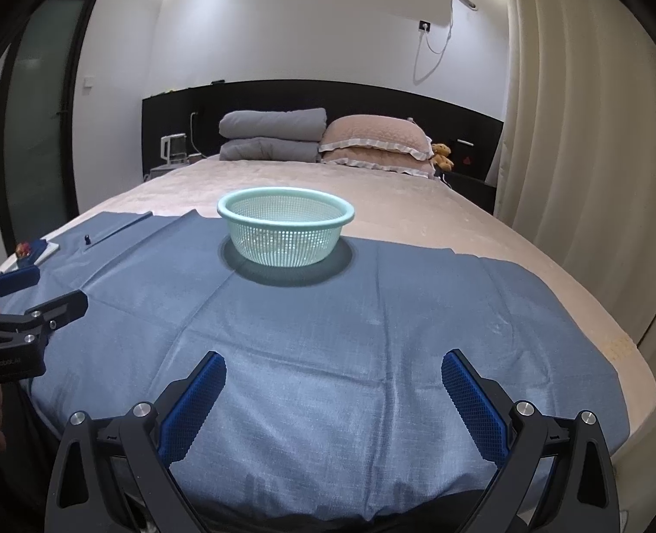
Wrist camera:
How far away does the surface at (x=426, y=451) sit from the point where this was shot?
around 0.161m
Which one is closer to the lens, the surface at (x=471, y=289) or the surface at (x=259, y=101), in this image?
the surface at (x=471, y=289)
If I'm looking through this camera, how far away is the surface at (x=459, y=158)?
around 1.702m
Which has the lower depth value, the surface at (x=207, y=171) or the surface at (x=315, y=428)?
the surface at (x=315, y=428)
